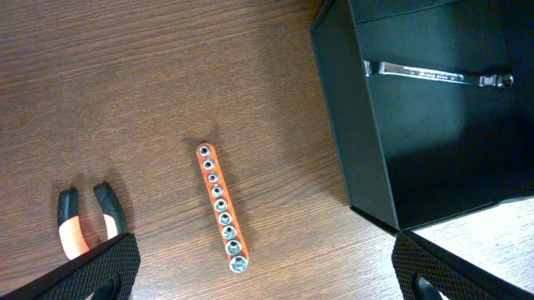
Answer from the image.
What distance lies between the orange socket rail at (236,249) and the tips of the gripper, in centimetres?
15.8 cm.

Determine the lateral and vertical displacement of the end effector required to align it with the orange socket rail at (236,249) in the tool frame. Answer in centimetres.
2.7 cm left, then 11.3 cm down.

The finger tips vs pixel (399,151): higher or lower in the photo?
Lower.

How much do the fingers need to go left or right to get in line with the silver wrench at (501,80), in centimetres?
24.0 cm right.

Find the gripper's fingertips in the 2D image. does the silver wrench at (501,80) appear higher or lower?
Higher.

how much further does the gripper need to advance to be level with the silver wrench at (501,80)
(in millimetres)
208 mm.

